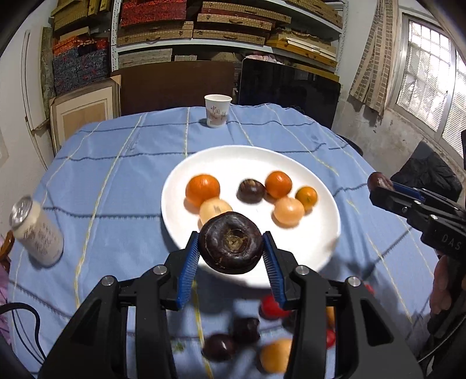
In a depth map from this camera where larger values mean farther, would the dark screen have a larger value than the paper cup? yes
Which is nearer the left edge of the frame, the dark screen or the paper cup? the paper cup
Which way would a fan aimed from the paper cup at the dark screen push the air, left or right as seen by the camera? right
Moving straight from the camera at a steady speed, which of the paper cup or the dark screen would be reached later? the dark screen
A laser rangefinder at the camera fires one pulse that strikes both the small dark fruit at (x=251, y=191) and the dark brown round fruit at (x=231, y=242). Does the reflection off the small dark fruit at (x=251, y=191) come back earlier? no
